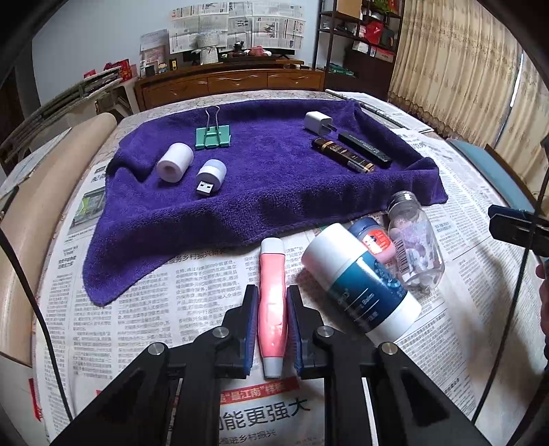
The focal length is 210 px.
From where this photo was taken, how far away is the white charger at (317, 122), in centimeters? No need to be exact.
25

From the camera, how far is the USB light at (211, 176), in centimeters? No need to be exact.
16

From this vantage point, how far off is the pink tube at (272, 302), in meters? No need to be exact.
0.12

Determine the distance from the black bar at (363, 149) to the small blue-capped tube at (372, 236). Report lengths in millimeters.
152

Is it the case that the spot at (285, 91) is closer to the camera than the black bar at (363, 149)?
No

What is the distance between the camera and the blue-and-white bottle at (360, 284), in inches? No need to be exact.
4

